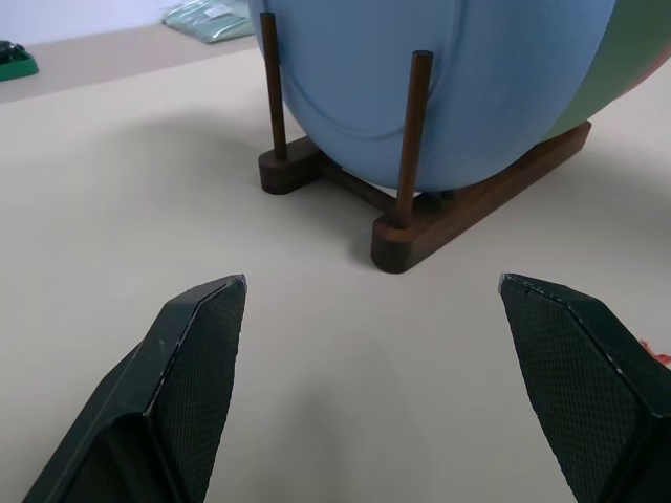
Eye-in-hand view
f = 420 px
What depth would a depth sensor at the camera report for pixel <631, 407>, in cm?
~5.9 centimetres

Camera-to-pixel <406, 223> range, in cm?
~19.9 centimetres

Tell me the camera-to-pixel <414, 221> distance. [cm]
~20.6 centimetres

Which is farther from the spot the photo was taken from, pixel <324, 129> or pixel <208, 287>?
pixel <324, 129>

